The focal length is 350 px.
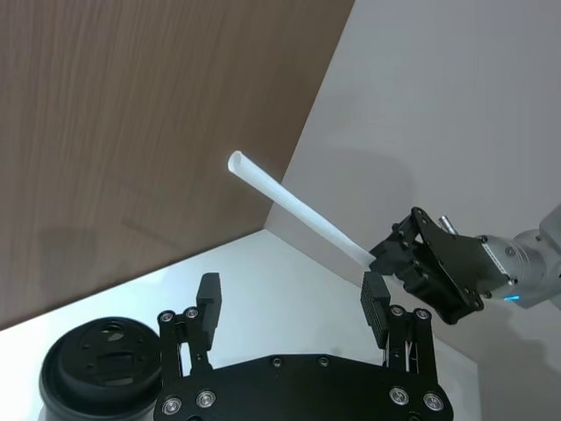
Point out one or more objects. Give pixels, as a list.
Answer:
- straw [294, 206]

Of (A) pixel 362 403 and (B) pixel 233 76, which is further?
(B) pixel 233 76

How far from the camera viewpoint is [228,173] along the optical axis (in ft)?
1.894

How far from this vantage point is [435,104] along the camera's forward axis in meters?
0.585

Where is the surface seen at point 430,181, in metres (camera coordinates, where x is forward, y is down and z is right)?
(0.617, -0.056, 0.271)

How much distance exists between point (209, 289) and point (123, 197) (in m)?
0.288

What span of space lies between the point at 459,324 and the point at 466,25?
0.528m

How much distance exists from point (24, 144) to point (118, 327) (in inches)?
6.71

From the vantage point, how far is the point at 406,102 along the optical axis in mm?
607

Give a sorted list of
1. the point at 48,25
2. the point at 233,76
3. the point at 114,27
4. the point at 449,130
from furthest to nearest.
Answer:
the point at 449,130, the point at 233,76, the point at 114,27, the point at 48,25

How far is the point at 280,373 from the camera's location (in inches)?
5.11

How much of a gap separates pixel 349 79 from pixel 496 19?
0.790 ft

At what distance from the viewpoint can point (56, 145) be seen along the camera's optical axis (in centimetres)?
30.5

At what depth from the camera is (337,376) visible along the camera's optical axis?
13.0 centimetres

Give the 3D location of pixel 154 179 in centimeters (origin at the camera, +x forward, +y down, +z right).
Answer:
(43.5, -4.2, -15.8)

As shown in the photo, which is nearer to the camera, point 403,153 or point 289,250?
point 403,153

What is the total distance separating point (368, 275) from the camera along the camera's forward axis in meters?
0.174

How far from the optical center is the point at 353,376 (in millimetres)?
130
